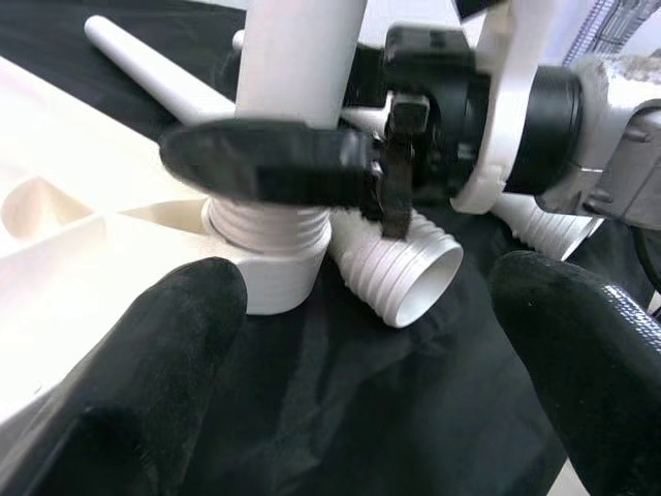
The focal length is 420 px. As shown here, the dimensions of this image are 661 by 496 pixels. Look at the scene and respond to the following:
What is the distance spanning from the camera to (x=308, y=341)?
19.6 cm

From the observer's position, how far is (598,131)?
127 millimetres

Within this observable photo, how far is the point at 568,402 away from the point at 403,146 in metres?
0.090

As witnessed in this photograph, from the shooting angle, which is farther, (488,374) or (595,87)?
(488,374)

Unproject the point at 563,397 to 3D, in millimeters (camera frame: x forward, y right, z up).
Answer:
(73, 39, -26)

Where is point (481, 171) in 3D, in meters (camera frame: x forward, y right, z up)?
(0.128, 0.043, 0.023)

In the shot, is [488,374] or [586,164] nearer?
[586,164]

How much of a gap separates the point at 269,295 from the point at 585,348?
138 millimetres

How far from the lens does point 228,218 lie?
6.44 inches

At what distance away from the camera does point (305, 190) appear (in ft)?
0.414

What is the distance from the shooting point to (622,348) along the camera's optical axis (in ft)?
0.209

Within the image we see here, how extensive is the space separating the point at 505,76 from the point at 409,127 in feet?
0.097

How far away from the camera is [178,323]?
68 millimetres

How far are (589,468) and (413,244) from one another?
0.406ft

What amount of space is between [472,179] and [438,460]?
0.374ft

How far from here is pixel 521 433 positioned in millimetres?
189

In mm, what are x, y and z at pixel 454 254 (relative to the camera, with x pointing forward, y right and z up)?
(204, 56, -4)

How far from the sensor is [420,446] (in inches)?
6.80

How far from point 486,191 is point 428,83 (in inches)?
1.48

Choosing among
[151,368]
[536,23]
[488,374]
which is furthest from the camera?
[488,374]

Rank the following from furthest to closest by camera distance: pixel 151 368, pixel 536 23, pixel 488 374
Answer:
pixel 488 374 → pixel 536 23 → pixel 151 368

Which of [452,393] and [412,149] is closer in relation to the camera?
[412,149]

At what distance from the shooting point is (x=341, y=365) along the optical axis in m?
0.192
